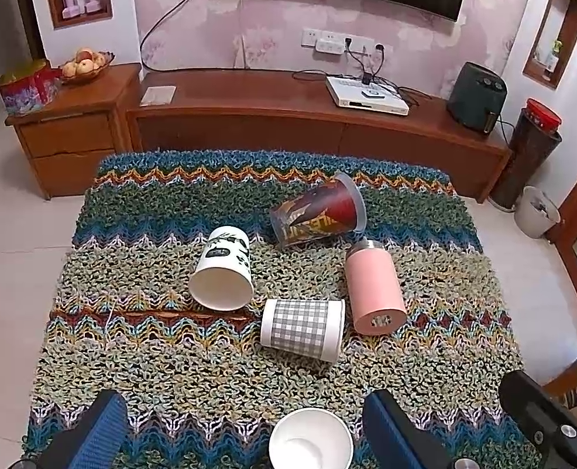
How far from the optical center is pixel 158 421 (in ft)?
1.061

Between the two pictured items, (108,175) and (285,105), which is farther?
(285,105)

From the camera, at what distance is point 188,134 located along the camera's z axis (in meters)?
1.401

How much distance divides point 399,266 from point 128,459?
1.416 ft

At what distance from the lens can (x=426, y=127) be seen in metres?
1.449

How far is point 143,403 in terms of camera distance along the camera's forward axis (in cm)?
33.3

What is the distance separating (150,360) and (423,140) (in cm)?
145.3

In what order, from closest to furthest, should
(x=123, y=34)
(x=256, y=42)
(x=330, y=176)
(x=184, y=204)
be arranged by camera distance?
1. (x=184, y=204)
2. (x=330, y=176)
3. (x=123, y=34)
4. (x=256, y=42)

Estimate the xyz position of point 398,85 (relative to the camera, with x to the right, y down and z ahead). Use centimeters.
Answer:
(57.7, -77.9, 169.2)

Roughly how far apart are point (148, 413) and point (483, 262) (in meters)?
0.540

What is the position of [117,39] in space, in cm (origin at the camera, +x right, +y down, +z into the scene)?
(-69.1, -89.0, 128.1)

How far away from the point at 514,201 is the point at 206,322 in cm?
190.8

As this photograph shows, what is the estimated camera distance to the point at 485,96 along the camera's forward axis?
140.9cm

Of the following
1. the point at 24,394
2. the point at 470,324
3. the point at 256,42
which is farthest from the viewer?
the point at 256,42

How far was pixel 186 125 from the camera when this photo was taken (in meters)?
1.362

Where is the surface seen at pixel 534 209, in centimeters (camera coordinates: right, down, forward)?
(129.6, -19.4, 157.5)

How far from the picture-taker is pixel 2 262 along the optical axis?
3.743 feet

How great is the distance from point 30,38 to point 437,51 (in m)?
2.874

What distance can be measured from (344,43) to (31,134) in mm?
1399

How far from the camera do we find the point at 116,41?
4.212ft

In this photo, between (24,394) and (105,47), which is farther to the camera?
(105,47)

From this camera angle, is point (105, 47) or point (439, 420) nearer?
point (439, 420)

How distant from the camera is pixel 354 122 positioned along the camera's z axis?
1.401 metres
